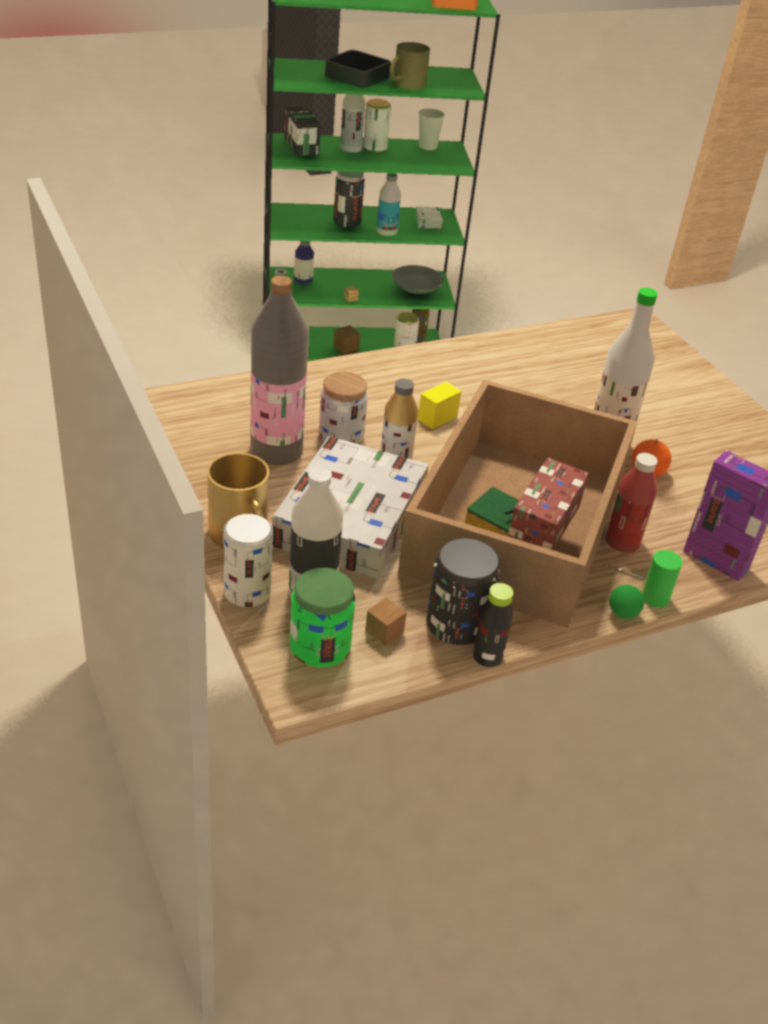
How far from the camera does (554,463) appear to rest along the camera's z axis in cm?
167.4

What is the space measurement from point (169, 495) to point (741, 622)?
70.69 inches

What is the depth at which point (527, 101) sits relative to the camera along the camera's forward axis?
5147 millimetres

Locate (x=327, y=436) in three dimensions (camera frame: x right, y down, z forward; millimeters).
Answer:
(-94, -126, 1857)

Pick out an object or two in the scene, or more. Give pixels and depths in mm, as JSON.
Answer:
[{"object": "block", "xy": [439, 405], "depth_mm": 1909}, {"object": "bottle", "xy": [494, 626], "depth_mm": 1466}]

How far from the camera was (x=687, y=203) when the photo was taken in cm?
365.5

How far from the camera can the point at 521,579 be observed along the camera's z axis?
1565mm

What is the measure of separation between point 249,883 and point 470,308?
2.168 metres

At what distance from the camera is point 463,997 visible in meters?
1.835

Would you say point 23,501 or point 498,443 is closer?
point 498,443

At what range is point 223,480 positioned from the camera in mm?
1665

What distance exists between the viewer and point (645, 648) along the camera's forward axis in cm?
249.0

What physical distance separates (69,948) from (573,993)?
83.8 cm

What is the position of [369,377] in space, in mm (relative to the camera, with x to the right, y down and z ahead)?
(-27, -246, 2043)

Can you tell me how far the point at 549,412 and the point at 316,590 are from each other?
0.590 meters

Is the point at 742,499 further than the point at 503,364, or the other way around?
the point at 503,364

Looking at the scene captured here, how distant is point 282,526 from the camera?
1634 mm

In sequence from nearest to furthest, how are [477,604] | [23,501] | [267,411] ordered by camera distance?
[477,604]
[267,411]
[23,501]
